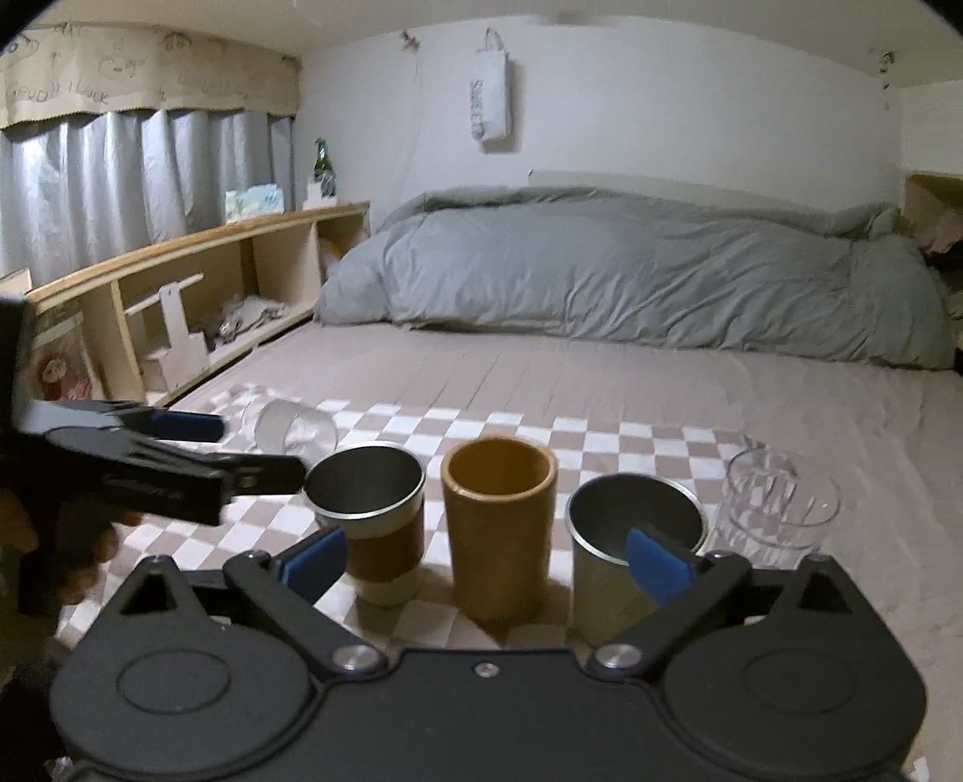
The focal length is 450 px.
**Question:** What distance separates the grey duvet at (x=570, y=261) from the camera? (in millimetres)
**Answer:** 1052 millimetres

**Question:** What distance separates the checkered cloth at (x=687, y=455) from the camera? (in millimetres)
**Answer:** 465 millimetres

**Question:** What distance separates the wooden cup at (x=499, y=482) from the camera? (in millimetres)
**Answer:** 299 millimetres

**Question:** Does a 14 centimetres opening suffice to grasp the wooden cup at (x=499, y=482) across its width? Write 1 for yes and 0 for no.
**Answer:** 1

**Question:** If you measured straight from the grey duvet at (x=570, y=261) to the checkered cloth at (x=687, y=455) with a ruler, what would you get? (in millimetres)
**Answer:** 726 millimetres

